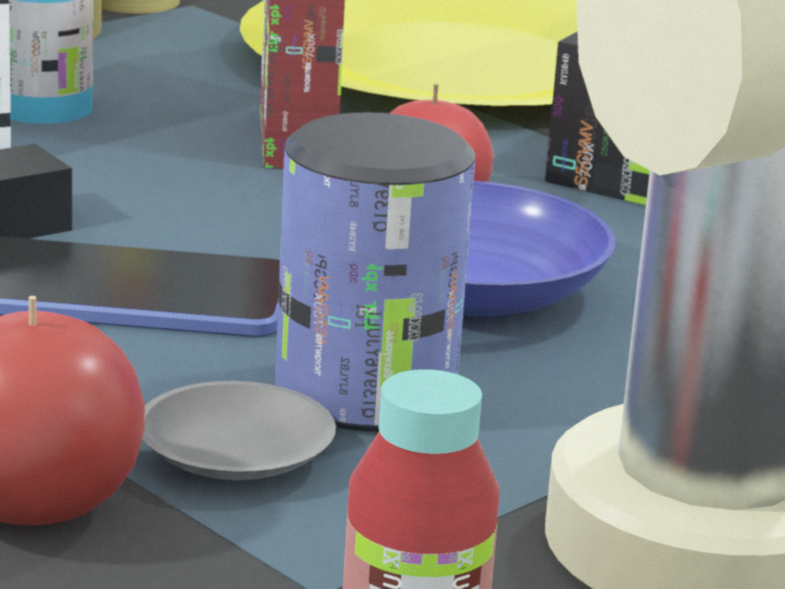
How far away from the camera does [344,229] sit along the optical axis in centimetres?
79.5

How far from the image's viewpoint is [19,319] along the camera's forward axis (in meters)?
0.737

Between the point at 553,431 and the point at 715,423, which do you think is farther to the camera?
the point at 553,431

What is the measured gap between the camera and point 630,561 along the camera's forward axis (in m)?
0.710

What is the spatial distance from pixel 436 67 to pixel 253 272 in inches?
13.98

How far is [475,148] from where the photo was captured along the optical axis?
40.33 inches

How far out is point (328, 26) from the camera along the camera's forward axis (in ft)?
3.522

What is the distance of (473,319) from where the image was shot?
3.078 ft

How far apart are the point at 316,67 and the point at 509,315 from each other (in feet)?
0.679

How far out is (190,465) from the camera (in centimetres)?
76.9

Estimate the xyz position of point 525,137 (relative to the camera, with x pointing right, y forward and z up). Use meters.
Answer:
(0.074, 1.173, 0.087)

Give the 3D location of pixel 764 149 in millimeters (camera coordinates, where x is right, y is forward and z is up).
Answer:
(117, 661, 46)

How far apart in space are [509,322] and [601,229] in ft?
0.229

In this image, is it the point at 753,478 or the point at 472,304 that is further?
the point at 472,304

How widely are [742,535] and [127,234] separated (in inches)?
15.94

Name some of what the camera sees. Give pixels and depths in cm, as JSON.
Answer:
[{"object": "bottle", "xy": [423, 491], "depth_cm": 62.0}, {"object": "bowl", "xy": [236, 429], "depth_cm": 81.8}]

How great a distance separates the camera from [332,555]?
0.742 meters

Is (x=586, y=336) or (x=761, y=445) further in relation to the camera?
(x=586, y=336)
